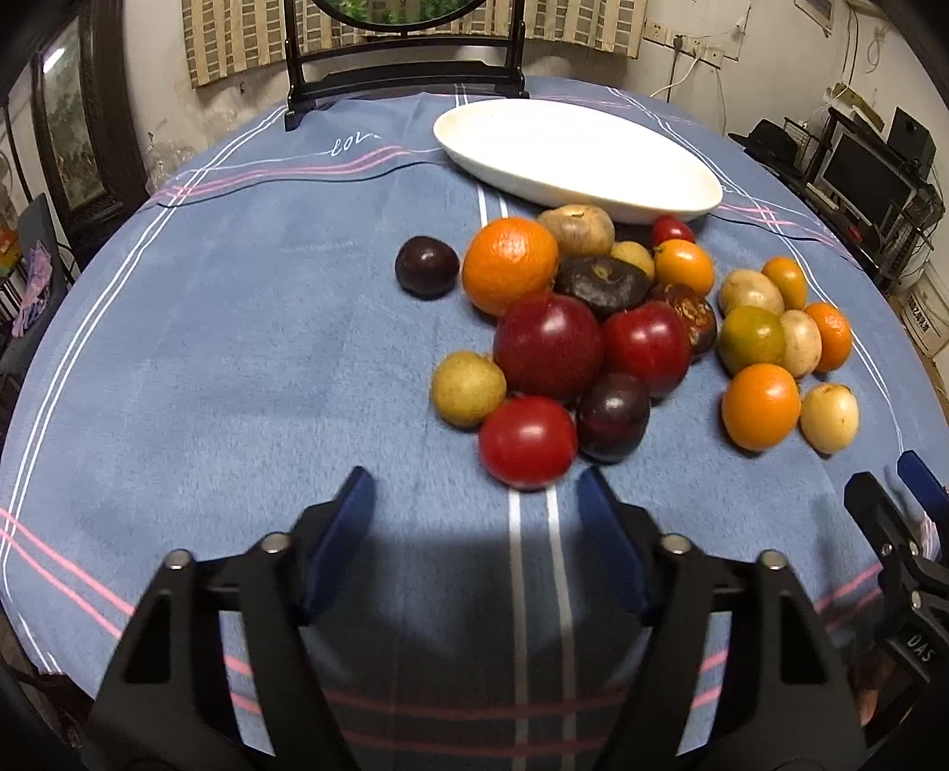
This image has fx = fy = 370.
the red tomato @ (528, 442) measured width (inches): 1.3
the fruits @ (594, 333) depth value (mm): 125
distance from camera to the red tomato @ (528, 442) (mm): 108
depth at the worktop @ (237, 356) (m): 0.149
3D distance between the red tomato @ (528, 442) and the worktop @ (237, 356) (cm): 14.0
